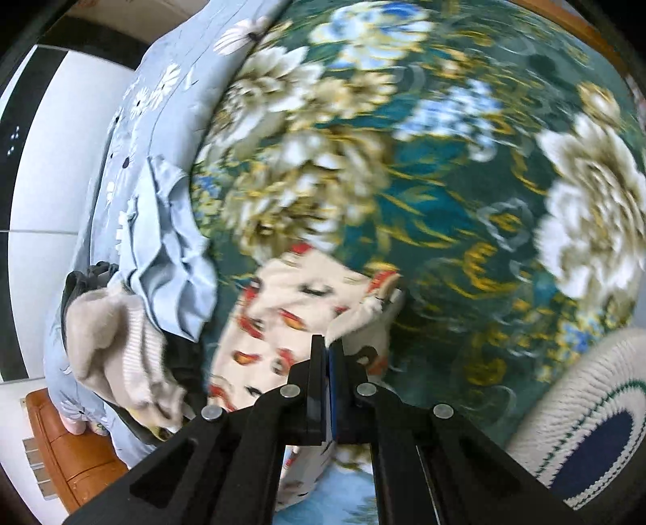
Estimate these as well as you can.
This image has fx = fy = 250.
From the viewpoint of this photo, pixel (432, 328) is 9 in away.
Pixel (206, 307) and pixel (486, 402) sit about 15 in from each other.
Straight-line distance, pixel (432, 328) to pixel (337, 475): 10 in.
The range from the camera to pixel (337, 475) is 11 in.
